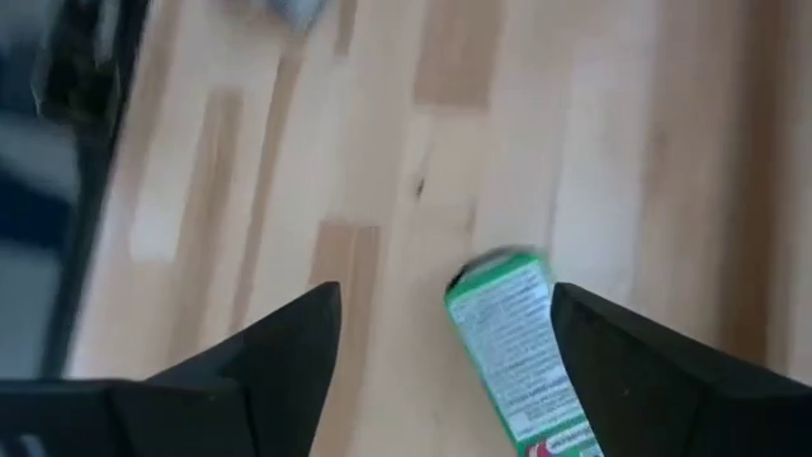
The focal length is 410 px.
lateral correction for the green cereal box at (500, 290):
right
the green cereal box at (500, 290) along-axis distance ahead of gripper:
0.036 m
